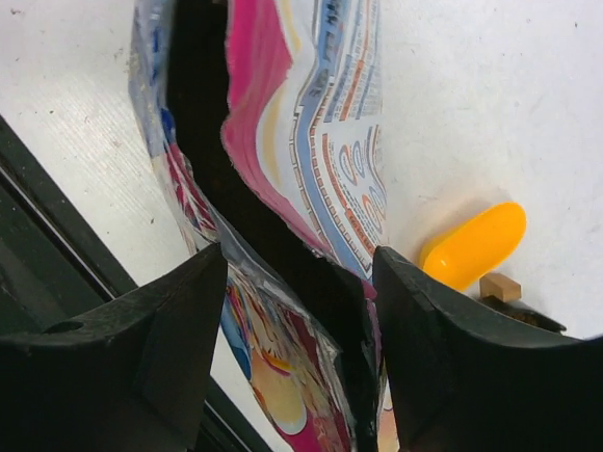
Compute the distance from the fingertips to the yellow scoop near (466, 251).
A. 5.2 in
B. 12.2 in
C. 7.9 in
B.
